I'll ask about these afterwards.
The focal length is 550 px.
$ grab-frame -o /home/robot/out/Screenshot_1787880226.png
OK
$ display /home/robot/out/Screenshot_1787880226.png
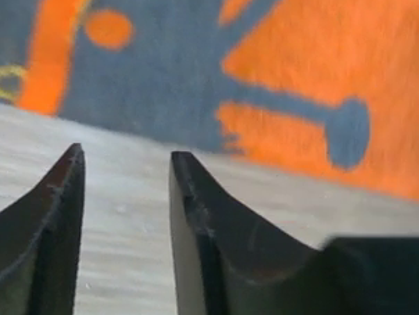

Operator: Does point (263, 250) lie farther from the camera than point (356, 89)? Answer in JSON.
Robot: {"value": false}
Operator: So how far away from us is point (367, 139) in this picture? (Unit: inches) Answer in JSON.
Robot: {"value_in": 13.1}
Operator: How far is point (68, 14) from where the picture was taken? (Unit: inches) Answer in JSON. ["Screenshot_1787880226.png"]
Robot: {"value_in": 8.3}
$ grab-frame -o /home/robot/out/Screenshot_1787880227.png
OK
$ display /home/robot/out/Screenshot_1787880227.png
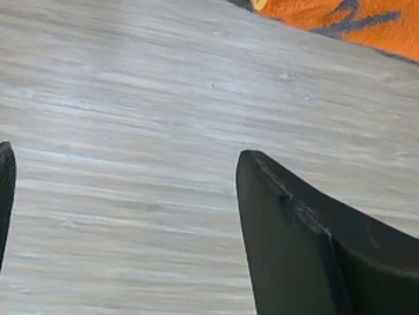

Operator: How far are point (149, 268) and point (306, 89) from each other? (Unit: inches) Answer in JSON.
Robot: {"value_in": 5.6}
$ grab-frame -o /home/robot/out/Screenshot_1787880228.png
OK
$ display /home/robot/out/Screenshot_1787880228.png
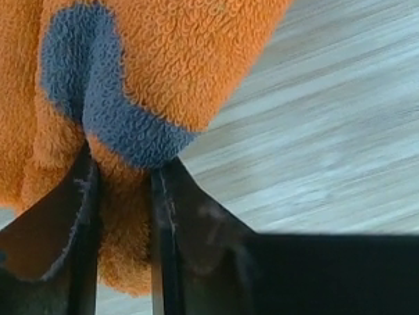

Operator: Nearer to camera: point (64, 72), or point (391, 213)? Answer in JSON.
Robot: {"value": "point (64, 72)"}
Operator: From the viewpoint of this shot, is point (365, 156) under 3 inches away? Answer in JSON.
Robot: {"value": false}
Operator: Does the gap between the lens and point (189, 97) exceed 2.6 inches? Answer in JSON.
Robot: {"value": true}
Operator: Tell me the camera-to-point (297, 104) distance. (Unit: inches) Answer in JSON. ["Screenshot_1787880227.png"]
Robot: {"value_in": 12.7}
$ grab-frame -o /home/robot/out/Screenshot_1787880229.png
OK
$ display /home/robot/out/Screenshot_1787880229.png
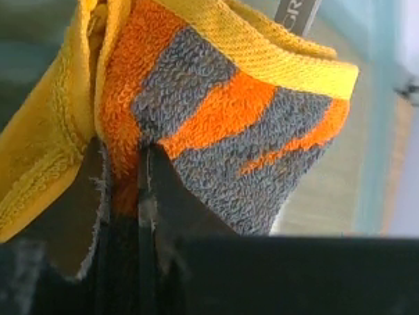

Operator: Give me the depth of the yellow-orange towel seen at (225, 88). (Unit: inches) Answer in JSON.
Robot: {"value_in": 5.2}
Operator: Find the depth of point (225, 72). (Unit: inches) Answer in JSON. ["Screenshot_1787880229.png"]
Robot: {"value_in": 5.2}
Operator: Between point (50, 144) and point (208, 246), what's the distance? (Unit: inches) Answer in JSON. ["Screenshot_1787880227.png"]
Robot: {"value_in": 4.7}
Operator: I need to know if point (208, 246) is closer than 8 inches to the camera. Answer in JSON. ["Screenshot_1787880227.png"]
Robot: {"value": false}
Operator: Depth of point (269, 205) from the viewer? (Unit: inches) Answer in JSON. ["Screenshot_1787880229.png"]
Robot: {"value_in": 6.1}
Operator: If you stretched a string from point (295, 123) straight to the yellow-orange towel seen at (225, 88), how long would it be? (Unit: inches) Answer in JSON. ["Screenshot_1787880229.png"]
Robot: {"value_in": 0.9}
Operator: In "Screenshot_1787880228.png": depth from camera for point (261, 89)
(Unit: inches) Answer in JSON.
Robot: {"value_in": 5.9}
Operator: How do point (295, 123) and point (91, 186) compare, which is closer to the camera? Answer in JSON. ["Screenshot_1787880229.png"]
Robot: {"value": "point (91, 186)"}
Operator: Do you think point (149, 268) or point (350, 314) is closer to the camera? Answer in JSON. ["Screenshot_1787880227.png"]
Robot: {"value": "point (350, 314)"}
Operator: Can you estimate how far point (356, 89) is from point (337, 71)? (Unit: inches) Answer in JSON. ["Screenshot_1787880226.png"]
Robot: {"value_in": 0.8}
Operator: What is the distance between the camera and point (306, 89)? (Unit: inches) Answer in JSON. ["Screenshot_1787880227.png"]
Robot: {"value_in": 12.6}
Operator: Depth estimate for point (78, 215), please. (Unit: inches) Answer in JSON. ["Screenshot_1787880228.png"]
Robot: {"value_in": 3.7}
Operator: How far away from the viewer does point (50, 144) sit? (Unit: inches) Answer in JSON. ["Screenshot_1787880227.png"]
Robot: {"value_in": 11.2}
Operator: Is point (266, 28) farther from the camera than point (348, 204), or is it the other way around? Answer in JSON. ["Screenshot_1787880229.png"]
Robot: {"value": "point (348, 204)"}
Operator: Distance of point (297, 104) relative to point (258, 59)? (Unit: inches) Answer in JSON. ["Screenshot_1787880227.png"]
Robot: {"value_in": 1.5}
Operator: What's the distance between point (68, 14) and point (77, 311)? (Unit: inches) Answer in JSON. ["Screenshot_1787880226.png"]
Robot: {"value_in": 6.5}
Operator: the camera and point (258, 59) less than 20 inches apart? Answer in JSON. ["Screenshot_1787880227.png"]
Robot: {"value": true}
